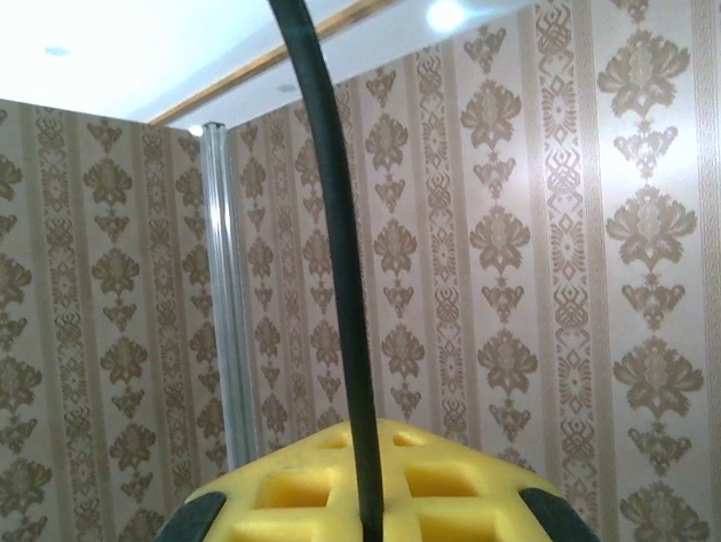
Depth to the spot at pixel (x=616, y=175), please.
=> 40.6 cm.
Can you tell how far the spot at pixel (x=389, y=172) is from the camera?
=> 57.2 cm.
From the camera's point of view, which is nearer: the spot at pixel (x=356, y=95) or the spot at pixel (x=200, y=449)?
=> The spot at pixel (x=356, y=95).
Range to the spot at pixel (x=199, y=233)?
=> 77.7 cm.
